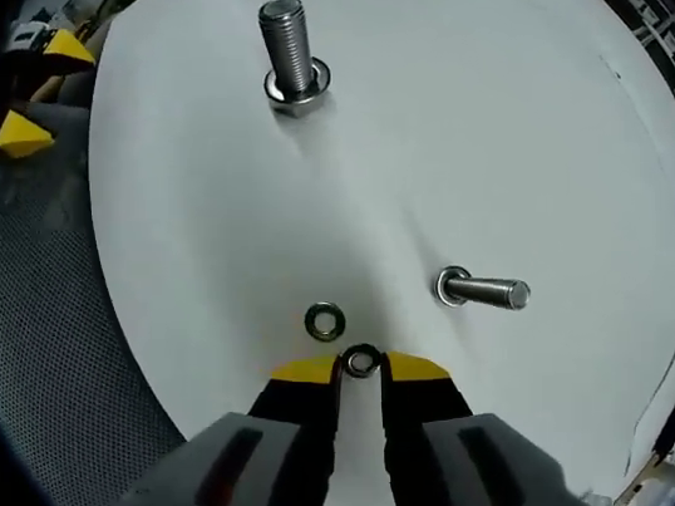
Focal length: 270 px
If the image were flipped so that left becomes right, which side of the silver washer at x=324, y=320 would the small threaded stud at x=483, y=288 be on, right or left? left
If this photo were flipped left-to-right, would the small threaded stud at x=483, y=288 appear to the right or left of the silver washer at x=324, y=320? left
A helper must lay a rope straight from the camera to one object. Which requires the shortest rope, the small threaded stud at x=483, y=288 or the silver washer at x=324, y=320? the small threaded stud
